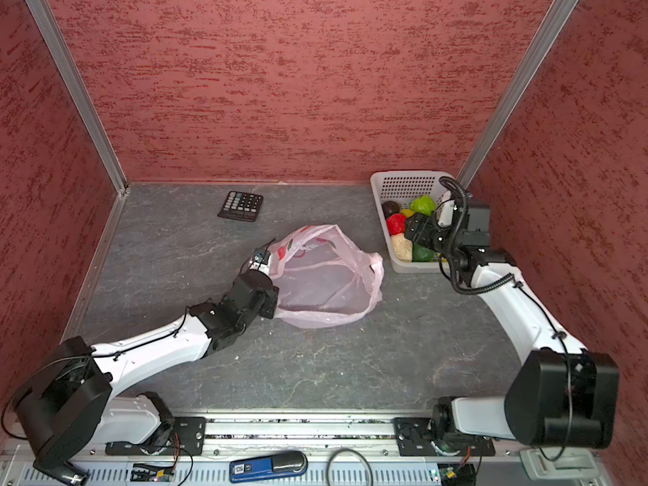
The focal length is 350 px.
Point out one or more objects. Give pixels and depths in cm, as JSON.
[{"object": "black cable ring", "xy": [371, 476], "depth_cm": 70.4}, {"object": "black calculator", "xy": [243, 205], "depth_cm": 115.3}, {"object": "blue black device", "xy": [287, 464], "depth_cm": 67.1}]
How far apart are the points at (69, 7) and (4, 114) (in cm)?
30.7
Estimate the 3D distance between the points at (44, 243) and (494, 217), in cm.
125.0
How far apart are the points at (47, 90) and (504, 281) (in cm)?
105.2
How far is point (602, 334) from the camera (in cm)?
73.3
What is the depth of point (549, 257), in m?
0.876
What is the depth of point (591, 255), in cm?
75.9
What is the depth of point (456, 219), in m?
0.680
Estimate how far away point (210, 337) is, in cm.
57.9
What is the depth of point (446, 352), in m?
0.881
